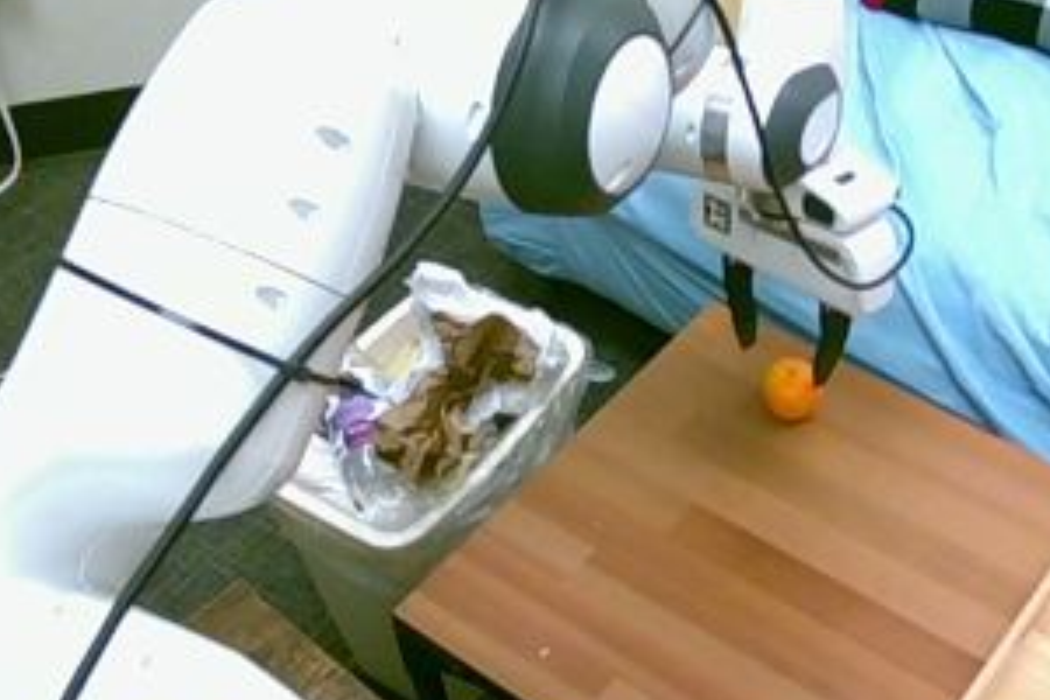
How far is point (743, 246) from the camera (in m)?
1.189
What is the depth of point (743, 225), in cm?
117.6
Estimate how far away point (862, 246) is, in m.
1.089
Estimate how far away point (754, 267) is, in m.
1.227
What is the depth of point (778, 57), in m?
0.985
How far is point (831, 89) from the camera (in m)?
0.996
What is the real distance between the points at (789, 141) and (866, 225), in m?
0.142
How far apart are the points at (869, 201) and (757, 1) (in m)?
0.176
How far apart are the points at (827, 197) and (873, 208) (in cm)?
3.7
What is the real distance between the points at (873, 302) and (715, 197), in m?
0.170
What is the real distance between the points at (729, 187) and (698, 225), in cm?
21.4
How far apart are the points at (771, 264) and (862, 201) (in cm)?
11.9
